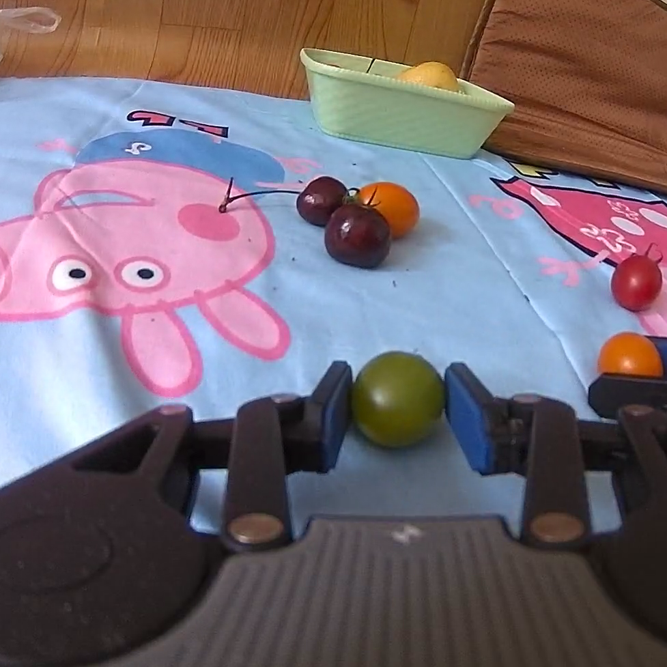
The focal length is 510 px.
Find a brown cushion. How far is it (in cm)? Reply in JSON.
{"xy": [603, 73], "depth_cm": 56.3}
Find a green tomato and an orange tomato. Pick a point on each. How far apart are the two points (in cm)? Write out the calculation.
Green tomato: pixel (399, 393), depth ≈ 13.9 cm
Orange tomato: pixel (391, 199), depth ≈ 24.9 cm
Difference in the image plane ≈ 6.6 cm
Depth difference = 24.9 − 13.9 = 11.0 cm
Total distance = √(difference in the image plane² + depth difference²) = √(6.6² + 11.0²) = 12.8 cm
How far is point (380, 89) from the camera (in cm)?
35.5
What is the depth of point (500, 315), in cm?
22.6
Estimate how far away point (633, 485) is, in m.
0.07
